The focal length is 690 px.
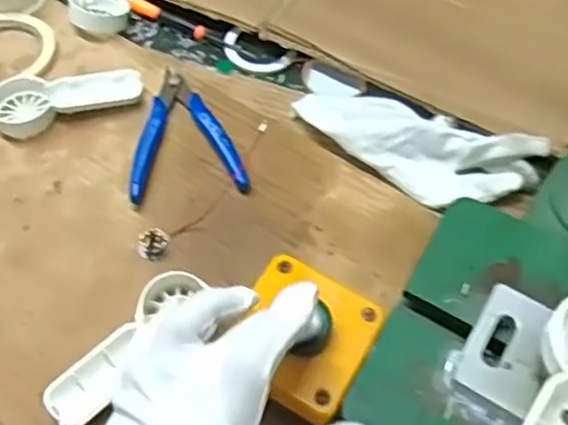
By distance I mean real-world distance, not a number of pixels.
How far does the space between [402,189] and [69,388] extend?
25.0 cm

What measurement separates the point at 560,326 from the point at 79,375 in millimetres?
254

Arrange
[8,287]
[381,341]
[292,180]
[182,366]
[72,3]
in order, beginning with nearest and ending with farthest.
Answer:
[182,366], [381,341], [8,287], [292,180], [72,3]

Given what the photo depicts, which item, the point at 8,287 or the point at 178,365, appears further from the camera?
the point at 8,287

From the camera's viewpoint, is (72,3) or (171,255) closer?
(171,255)

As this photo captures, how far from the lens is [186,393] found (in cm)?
30.9

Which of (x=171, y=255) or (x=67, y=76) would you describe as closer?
(x=171, y=255)

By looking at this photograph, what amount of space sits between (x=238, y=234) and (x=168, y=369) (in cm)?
14.9

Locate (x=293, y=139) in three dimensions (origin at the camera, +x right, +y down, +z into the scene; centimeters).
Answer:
(0.6, -5.2, 49.4)

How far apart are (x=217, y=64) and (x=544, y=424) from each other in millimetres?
352

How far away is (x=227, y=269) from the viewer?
44.5 centimetres

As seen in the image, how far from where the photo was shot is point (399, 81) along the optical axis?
1.706 ft

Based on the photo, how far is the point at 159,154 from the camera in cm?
48.0

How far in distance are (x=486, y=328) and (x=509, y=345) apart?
1.3 cm

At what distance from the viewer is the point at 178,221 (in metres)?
0.466

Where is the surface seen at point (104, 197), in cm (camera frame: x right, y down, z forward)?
(-12.5, -1.0, 46.9)

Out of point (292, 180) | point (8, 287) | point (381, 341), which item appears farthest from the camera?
point (292, 180)

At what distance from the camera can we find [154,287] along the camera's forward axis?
40.9cm

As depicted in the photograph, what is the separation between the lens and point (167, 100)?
50.7 centimetres

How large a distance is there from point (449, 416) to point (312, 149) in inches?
8.28

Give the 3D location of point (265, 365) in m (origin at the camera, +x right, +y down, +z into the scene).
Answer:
(-0.008, 0.064, 0.298)

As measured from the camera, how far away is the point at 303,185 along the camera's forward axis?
1.564 feet

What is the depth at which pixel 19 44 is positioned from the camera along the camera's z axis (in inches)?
21.29
